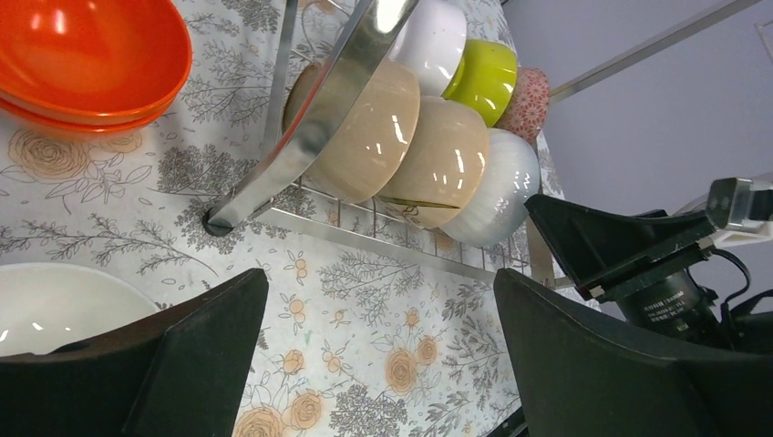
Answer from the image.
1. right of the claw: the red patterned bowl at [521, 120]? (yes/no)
Yes.
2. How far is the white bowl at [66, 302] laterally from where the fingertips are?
6.5 in to the left.
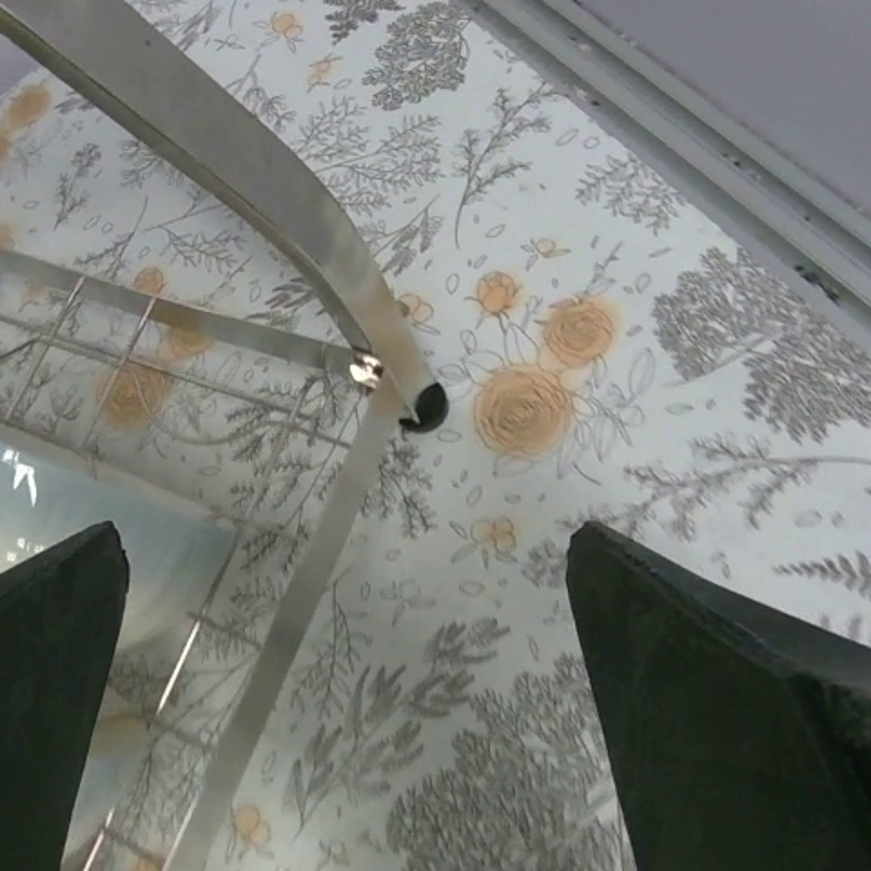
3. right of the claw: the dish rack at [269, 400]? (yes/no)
No.
